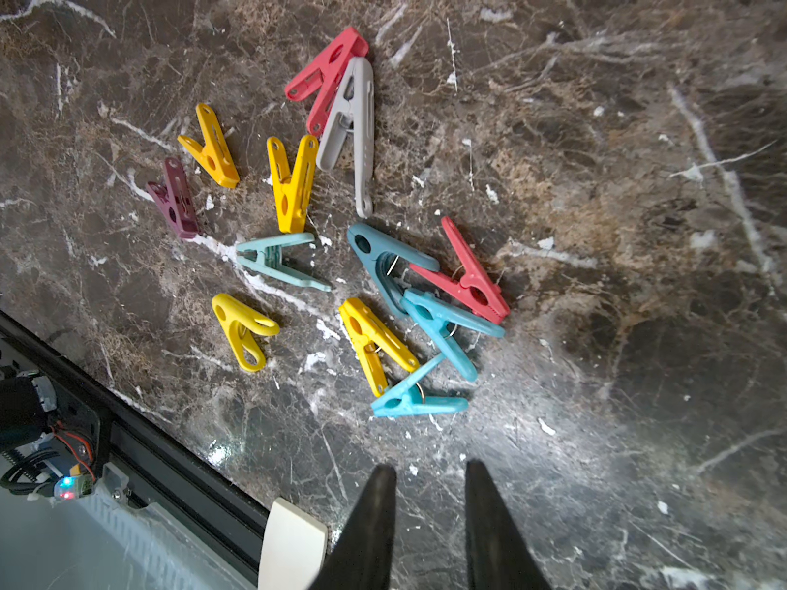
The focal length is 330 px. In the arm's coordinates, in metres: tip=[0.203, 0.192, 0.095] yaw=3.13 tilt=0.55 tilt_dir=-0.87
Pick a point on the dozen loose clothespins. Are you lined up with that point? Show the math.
Dozen loose clothespins: at (280, 259)
Where the gripper would land: (491, 386)
Error right in the picture ~ -0.137 m
Error up in the picture ~ 0.063 m
Picture right, in the arm's axes = (cos(yaw), sin(yaw)) = (cos(3.13), sin(3.13)) = (-1.000, 0.012)
Picture up, in the arm's axes = (-sin(yaw), cos(yaw)) = (-0.012, -1.000)
Move = error right * picture right + error up * picture up = -0.137 * (-1.000, 0.012) + 0.063 * (-0.012, -1.000) = (0.136, -0.065) m
New position = tip + move = (0.203, 0.192) + (0.136, -0.065) = (0.339, 0.127) m
Length of the move = sqrt(0.136**2 + (-0.065)**2) = 0.151 m
Lined up (within 0.02 m)? 0.151 >= 0.02, so no
